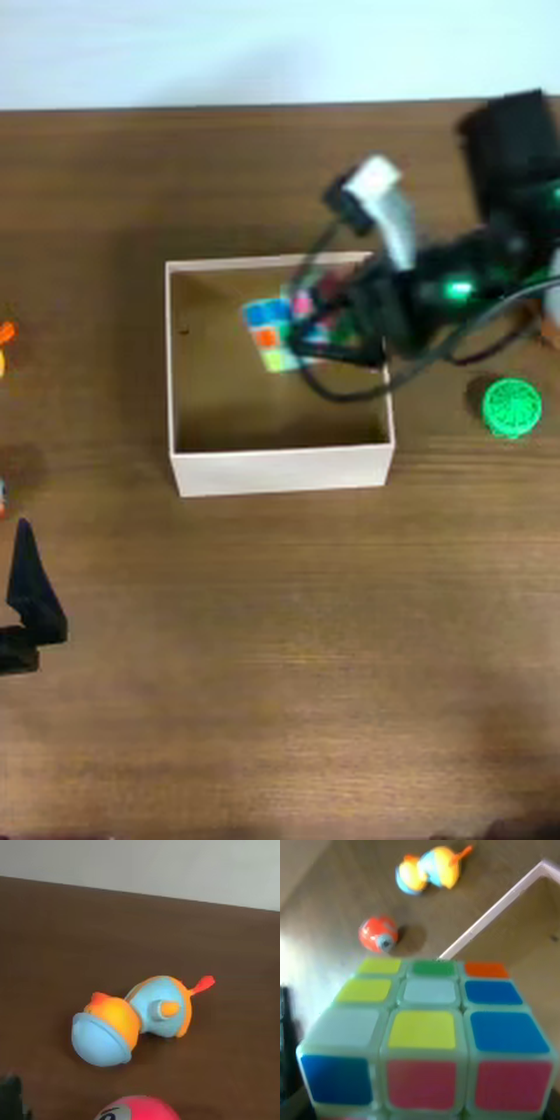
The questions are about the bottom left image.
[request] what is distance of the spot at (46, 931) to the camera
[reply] 0.529 m
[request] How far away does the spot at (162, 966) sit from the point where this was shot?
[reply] 0.464 m
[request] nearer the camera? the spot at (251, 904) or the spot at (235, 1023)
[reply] the spot at (235, 1023)
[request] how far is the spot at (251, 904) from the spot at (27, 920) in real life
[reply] 0.320 m
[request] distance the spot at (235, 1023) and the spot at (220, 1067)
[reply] 0.060 m
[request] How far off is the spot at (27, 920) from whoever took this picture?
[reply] 0.554 m
